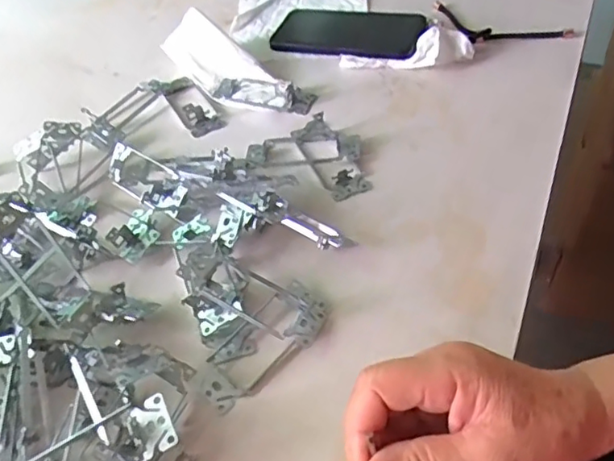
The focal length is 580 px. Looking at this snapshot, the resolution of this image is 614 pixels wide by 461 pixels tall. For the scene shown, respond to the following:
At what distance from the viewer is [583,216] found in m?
0.94

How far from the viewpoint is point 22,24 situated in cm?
76.6

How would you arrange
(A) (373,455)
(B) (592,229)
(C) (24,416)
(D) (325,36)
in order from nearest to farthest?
(A) (373,455) → (C) (24,416) → (D) (325,36) → (B) (592,229)

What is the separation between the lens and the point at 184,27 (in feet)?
2.04

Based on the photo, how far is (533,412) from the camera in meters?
0.29

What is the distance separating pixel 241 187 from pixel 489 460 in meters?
0.27

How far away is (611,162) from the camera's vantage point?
86.2cm

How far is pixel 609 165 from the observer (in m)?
0.87

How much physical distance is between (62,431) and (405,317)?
0.763 ft

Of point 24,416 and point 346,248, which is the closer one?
point 24,416

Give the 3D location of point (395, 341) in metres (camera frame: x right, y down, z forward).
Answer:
(0.060, 0.075, 0.394)

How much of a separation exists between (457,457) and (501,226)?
220 millimetres

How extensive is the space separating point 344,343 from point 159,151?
281 mm

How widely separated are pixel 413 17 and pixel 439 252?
12.31 inches

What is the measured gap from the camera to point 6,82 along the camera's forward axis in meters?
0.69

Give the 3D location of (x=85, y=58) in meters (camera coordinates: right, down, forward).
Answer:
(-0.253, -0.197, 0.669)

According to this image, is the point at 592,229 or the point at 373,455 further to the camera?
the point at 592,229

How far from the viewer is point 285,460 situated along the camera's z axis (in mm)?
347

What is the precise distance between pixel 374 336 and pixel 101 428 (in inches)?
7.10

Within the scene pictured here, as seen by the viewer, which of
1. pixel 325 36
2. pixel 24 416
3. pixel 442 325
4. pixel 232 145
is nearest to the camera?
pixel 24 416

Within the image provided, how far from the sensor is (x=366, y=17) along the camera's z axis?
25.58 inches

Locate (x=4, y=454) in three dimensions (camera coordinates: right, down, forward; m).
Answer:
(-0.182, 0.135, 0.351)

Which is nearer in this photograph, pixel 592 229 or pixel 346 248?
pixel 346 248
